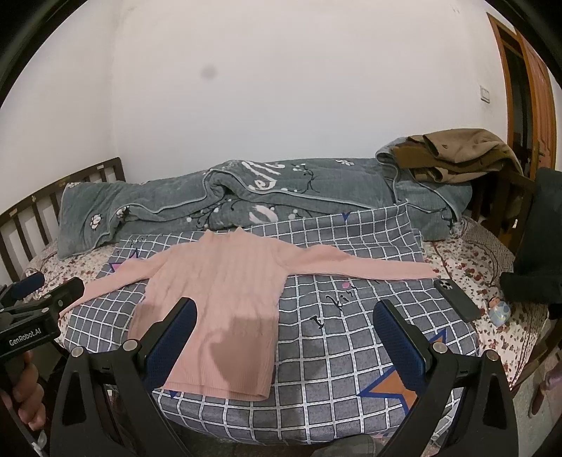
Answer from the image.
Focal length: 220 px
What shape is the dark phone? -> A flat rectangle
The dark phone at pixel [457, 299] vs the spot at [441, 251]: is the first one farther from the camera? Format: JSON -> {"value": false}
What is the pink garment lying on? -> A bed with a checked cover
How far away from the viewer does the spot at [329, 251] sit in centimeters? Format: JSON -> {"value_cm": 54}
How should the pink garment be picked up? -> Pinch a fold of the fabric gently and lift it slowly so it doesn't snag or drag the bedding.
